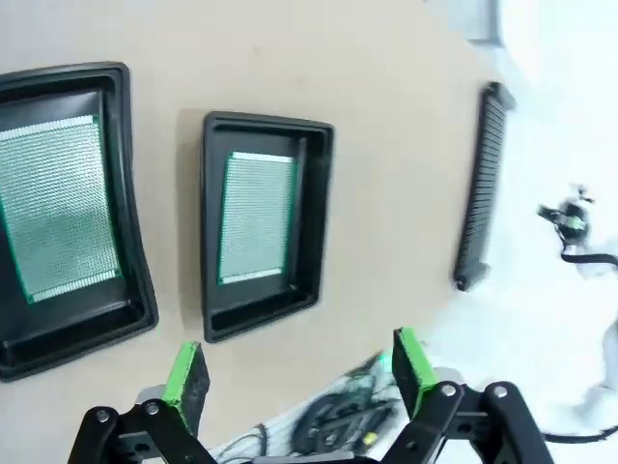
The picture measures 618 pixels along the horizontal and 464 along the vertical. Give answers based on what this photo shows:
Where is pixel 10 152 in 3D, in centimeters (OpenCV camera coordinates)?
(-19.1, -5.4, 16.0)

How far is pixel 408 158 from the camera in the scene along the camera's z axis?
0.495m

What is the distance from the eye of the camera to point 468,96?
0.616m

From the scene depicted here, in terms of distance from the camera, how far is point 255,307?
1.105 ft

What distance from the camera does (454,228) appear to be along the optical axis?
27.77 inches

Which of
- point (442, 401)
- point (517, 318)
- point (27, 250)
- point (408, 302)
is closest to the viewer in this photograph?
point (442, 401)

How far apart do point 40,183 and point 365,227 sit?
37.6 cm

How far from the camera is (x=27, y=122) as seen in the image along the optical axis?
16.3cm

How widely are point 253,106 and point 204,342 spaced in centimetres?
22.2

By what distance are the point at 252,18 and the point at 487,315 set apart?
118.8 cm

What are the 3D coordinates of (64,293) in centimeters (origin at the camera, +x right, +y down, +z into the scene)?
(-17.7, 4.2, 20.9)

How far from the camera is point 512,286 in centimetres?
102.9

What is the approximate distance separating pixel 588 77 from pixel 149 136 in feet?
4.007

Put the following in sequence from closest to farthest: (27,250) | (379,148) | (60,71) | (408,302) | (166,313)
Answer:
(60,71)
(27,250)
(166,313)
(379,148)
(408,302)

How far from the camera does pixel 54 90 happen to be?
0.166 metres

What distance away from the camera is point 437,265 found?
684 mm

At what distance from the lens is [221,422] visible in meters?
0.354

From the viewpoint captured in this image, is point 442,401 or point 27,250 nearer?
point 442,401

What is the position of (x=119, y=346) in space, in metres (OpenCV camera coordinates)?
(-0.155, 0.091, 0.249)

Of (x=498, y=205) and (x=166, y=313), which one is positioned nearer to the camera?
(x=166, y=313)

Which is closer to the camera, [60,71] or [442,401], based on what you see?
[442,401]

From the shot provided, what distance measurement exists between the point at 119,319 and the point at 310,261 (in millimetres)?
199

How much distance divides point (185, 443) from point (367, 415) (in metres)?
0.954
